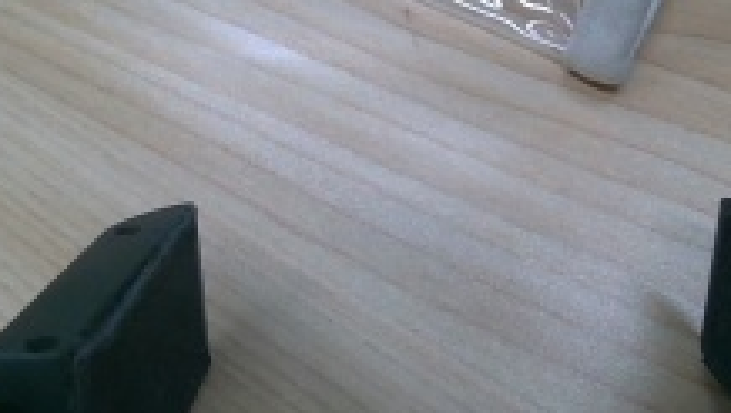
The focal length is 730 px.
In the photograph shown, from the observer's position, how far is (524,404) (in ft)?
0.346

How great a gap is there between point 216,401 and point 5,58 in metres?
0.077

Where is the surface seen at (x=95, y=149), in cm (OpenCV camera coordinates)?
(-4.6, -1.0, 12.7)

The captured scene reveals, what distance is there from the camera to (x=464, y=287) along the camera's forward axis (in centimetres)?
11.4

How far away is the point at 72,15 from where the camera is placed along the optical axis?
0.461 feet

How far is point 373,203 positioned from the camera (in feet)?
0.397

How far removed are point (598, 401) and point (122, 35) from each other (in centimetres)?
10.4

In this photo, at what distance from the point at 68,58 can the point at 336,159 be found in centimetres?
5.4

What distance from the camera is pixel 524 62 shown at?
133mm

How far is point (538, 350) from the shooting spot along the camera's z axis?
0.357 ft

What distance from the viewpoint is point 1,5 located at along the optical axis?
14.2 centimetres

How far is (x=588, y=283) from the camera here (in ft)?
0.373

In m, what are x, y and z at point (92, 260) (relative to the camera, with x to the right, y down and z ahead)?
(-0.029, 0.006, 0.079)

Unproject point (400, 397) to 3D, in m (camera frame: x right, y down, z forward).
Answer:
(0.005, 0.028, 0.106)

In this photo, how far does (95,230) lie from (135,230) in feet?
0.125

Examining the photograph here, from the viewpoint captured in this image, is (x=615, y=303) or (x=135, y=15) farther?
(x=135, y=15)

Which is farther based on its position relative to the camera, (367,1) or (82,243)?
(367,1)

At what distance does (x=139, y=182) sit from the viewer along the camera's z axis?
0.407ft

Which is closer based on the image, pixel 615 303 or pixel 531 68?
pixel 615 303

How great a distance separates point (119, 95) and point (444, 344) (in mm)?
73
